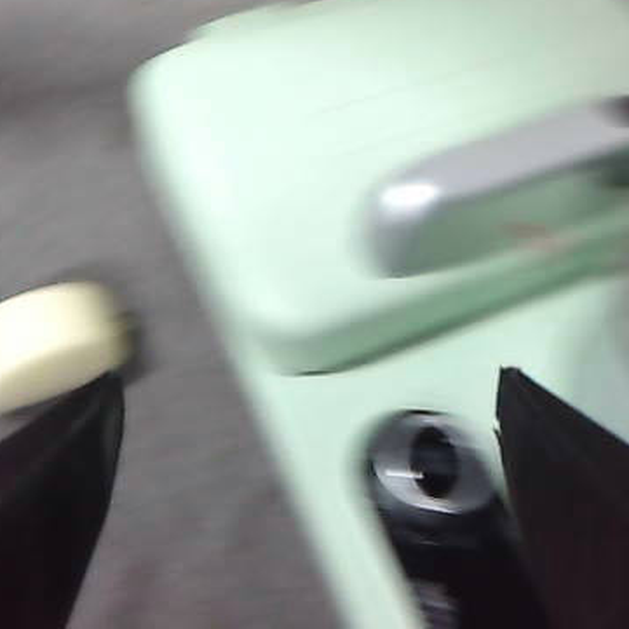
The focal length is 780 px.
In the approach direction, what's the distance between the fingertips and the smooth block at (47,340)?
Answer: 7.4 inches.
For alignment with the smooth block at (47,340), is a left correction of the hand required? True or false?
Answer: True.
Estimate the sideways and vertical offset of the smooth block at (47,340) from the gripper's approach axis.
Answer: 4.4 inches left, 4.0 inches down.
